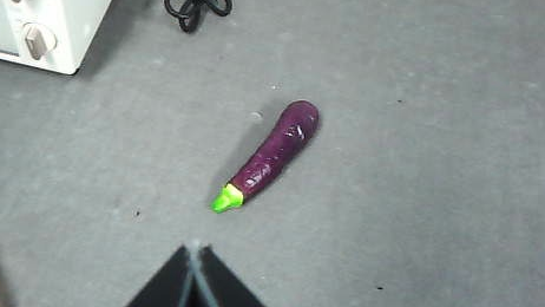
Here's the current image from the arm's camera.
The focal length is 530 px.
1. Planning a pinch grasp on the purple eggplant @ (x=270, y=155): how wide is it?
0.03 m, roughly.
